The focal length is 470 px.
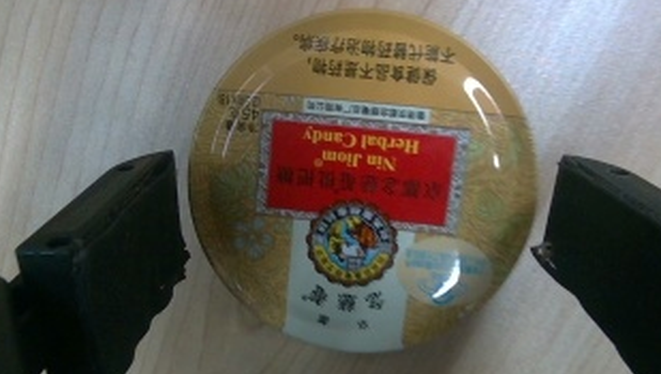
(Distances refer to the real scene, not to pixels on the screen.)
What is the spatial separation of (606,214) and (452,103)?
3.3cm

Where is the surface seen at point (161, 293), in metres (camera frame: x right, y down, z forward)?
(-0.032, 0.020, 0.087)

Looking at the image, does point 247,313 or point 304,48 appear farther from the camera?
point 247,313

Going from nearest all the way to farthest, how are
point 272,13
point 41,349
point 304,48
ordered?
point 41,349 < point 304,48 < point 272,13

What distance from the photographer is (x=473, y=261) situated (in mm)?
96

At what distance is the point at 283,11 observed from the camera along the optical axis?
110 mm

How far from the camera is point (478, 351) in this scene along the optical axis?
0.124 m

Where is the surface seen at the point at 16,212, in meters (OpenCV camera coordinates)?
(-0.086, 0.007, 0.124)

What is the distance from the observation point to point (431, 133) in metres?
0.091

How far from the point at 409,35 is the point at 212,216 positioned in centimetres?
5.4

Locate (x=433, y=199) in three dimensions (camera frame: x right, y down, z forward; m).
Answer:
(0.021, 0.002, 0.094)

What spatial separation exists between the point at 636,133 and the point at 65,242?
0.121m

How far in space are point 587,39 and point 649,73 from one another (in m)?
0.017

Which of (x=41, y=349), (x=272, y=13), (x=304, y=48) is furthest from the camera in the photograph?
(x=272, y=13)

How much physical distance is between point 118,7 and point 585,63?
4.47 inches

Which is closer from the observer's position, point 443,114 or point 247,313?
point 443,114

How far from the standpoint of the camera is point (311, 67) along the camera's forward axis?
0.295 ft

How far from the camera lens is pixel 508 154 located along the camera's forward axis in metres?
0.091

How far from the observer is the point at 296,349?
0.417 ft

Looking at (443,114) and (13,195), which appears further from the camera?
(13,195)

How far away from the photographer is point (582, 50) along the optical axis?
10.8 cm

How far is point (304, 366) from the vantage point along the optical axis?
0.128 metres
